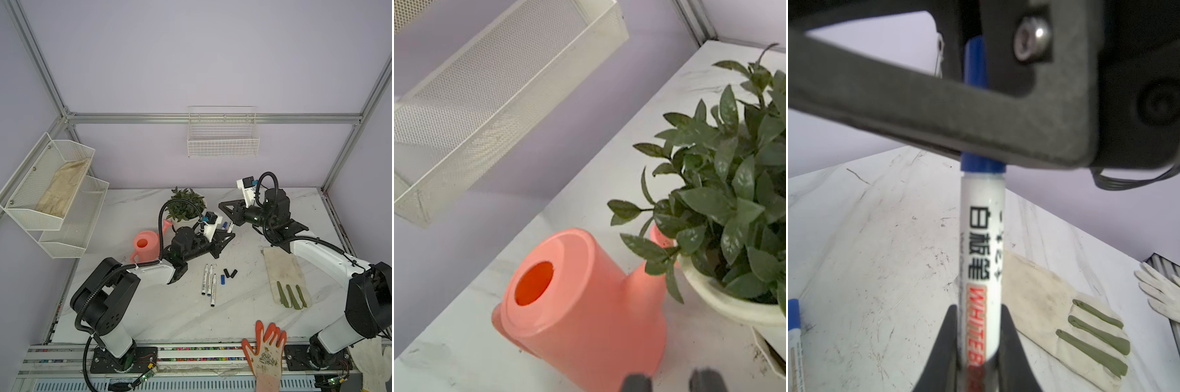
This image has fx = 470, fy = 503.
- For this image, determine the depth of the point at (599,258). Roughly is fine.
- ~394 mm
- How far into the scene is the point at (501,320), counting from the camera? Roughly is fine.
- ~417 mm
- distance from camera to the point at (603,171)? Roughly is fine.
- ~688 mm
